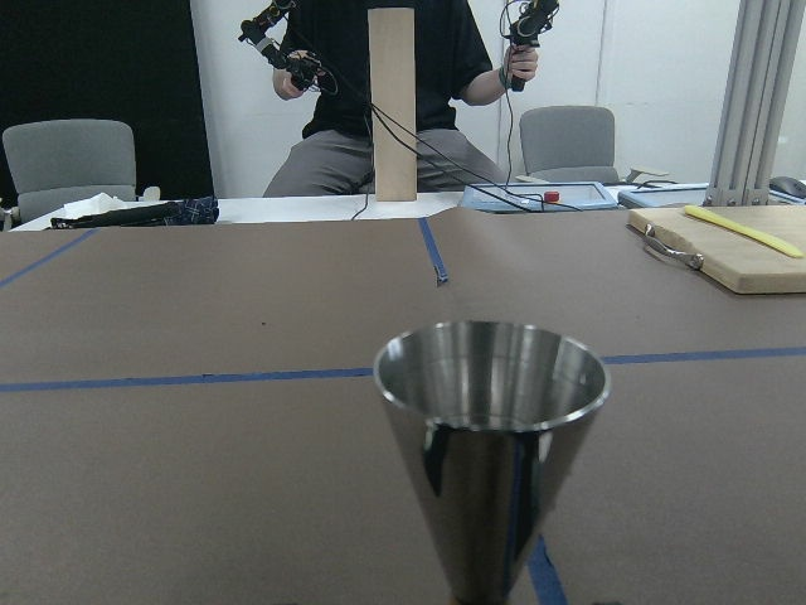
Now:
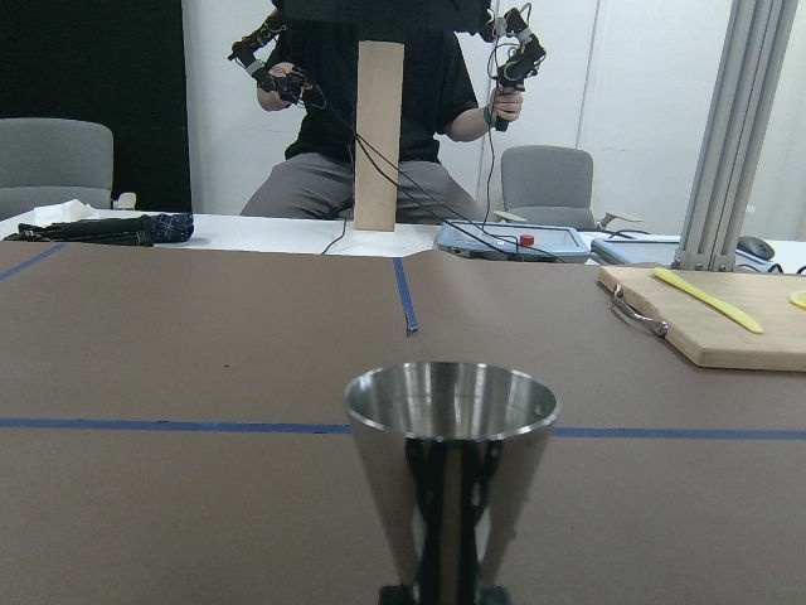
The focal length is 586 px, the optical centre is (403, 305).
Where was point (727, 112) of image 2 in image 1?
[752, 38]
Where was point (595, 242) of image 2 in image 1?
[621, 194]
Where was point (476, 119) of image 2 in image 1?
[492, 81]
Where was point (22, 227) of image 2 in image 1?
[54, 221]
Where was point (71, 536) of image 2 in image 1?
[130, 477]
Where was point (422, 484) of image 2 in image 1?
moved
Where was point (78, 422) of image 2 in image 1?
[127, 381]
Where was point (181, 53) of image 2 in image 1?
[192, 43]
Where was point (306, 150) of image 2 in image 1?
[323, 128]
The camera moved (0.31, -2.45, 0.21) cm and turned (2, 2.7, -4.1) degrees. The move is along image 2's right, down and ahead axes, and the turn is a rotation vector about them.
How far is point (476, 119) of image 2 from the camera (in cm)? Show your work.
Same point in image 1: (492, 81)
Lens distortion: small
Corrected for the turn = (492, 81) rotated by (-2, -2.7, 4.1) degrees = (478, 111)
Shift in y = 111 - 119 = -8 px, too small to triangulate
Estimated depth ≈ 166.1 cm
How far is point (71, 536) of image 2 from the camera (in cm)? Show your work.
Same point in image 1: (130, 477)
Lens distortion: small
Corrected for the turn = (130, 477) rotated by (-2, -2.7, 4.1) degrees = (80, 482)
Shift in y = 482 - 536 = -54 px
Pixels from centre = 482 - 305 = 177 px
Depth = (focal length · move down - pixels from centre · move ahead) / shift = (586 · (-2.45) - 177 · 0.21) / (-54) = (-1435.7 - 37.17) / (-54) = -1472.87 / (-54) = 27.3 cm
